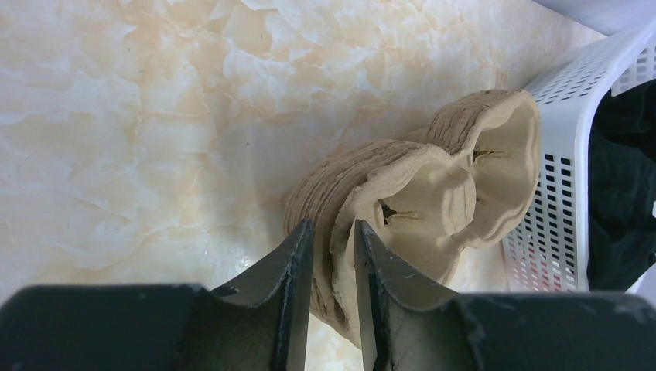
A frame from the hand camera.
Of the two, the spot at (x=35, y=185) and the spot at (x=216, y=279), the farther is the spot at (x=216, y=279).
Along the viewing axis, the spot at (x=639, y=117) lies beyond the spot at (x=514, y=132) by 0.10 m.
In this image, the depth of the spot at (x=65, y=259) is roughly 0.16 m.
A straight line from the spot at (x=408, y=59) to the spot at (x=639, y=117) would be 0.26 m long.
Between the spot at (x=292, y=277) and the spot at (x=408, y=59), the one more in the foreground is the spot at (x=292, y=277).
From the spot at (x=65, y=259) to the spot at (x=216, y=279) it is 0.08 m.
